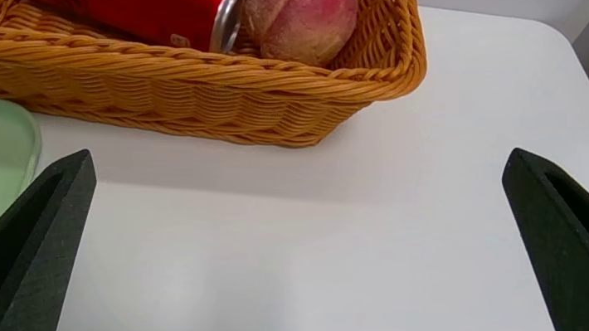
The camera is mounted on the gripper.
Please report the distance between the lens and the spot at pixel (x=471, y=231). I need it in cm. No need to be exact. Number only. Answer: 35
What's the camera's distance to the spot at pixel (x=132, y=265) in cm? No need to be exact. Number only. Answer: 29
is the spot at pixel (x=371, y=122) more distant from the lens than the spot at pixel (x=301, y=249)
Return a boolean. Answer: True
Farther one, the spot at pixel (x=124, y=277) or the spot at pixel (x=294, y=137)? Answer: spot at pixel (x=294, y=137)
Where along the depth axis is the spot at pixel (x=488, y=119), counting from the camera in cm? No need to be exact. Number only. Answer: 42
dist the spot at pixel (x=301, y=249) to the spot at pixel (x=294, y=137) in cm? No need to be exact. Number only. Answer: 7
